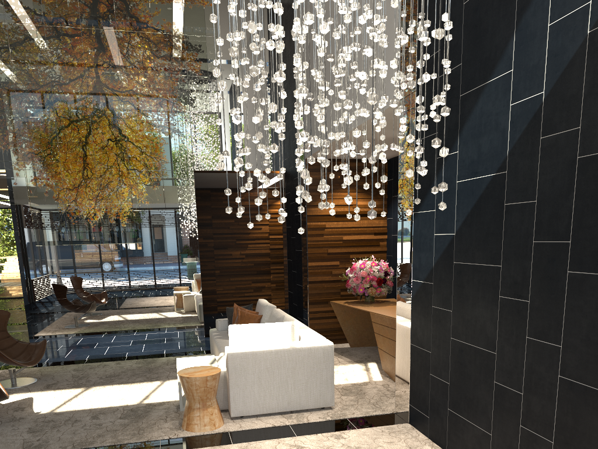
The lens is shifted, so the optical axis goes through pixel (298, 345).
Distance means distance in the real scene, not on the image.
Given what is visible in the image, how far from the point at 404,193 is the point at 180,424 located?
2.89 metres

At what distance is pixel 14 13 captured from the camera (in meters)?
6.52

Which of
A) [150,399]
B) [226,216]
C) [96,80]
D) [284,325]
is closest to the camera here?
[284,325]

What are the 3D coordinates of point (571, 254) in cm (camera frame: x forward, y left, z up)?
(257, -139, 47)

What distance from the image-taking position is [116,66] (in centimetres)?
691

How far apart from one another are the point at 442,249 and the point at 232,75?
1906 mm

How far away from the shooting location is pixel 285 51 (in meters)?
7.94

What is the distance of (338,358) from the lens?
23.2 feet

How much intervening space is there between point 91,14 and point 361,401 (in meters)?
6.23

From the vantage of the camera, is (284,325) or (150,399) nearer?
(284,325)

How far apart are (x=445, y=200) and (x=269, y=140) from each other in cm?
556

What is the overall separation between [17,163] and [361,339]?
17.8 feet

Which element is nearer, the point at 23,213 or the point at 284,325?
the point at 284,325

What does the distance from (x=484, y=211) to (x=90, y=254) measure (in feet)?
22.1

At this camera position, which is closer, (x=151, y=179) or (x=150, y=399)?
(x=150, y=399)

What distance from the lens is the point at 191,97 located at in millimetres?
8053

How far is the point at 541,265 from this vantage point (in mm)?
2790

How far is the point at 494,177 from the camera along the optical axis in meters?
3.13

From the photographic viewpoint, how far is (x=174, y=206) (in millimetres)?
8317

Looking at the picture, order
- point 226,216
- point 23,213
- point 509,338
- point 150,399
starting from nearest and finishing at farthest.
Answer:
point 509,338 < point 150,399 < point 23,213 < point 226,216

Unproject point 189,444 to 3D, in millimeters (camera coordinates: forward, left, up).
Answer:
(4267, 928, -833)

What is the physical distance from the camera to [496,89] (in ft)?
10.0

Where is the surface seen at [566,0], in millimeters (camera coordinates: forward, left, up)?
(2478, -1318, 1695)
